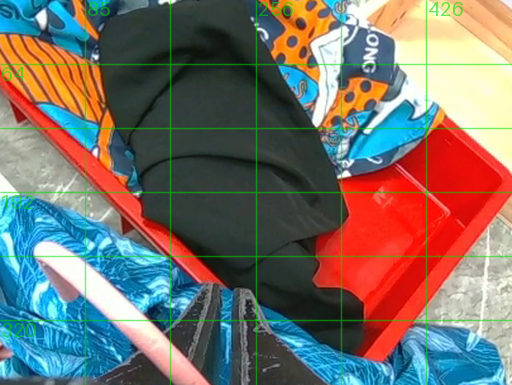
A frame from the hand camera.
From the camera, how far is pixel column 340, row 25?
Approximately 19.4 inches.
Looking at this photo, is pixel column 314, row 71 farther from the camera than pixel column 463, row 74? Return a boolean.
False
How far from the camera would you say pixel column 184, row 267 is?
Approximately 13.6 inches.
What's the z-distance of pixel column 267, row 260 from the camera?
Approximately 13.8 inches.
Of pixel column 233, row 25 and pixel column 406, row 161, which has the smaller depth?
Pixel column 233, row 25.
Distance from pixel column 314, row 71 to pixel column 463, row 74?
Approximately 9.4 inches.
